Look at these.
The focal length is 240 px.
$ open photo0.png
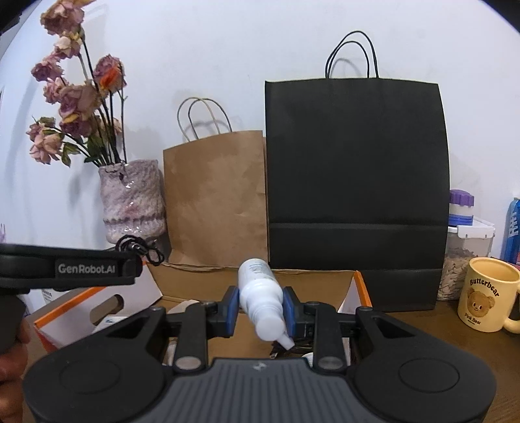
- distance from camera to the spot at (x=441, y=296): 291 millimetres
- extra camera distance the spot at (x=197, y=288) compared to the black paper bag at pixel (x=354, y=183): 70 millimetres
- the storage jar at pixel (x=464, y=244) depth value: 259 millimetres
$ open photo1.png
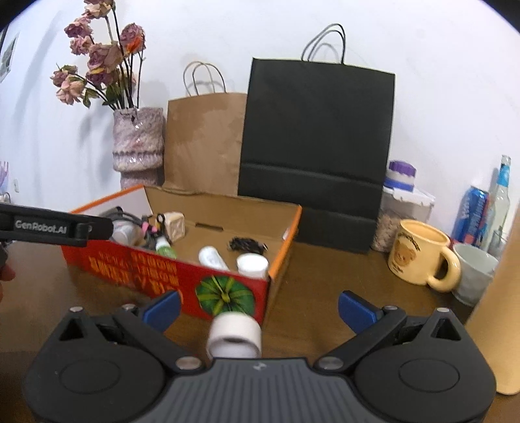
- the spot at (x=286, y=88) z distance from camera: 351 millimetres
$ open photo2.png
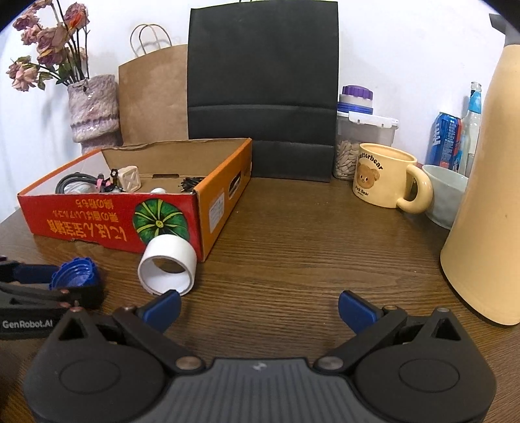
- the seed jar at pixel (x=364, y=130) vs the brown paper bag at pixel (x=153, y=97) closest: the seed jar
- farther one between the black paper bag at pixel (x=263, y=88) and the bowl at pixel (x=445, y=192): the black paper bag
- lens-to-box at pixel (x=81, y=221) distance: 214 millimetres
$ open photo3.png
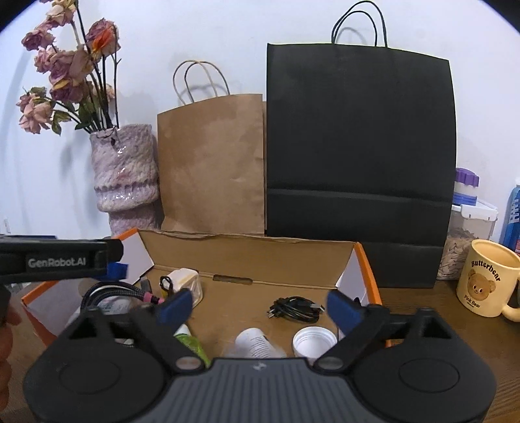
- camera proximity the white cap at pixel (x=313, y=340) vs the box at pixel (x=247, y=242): the white cap
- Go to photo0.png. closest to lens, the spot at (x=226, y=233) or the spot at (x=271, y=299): the spot at (x=271, y=299)
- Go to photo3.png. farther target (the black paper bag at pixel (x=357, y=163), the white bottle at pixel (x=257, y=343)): the black paper bag
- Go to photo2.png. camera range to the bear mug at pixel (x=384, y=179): 300 millimetres
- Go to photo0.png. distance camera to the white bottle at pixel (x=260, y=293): 125 millimetres
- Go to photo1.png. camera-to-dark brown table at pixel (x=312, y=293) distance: 297 millimetres
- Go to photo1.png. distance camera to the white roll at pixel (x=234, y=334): 171 millimetres
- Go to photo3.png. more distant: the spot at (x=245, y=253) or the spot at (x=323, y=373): the spot at (x=245, y=253)
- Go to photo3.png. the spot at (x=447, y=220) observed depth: 251 millimetres
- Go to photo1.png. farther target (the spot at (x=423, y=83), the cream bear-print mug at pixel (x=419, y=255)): the spot at (x=423, y=83)
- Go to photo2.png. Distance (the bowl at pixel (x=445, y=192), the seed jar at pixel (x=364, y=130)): 170 millimetres
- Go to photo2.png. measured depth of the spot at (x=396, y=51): 330 millimetres
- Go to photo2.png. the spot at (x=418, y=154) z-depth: 446 millimetres
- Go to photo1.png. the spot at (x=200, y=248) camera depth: 379 millimetres
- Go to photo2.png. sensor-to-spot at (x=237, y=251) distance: 237 millimetres
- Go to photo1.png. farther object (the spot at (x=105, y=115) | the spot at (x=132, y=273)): the spot at (x=105, y=115)
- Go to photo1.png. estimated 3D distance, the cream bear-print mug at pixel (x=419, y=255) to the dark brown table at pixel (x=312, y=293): 177 millimetres
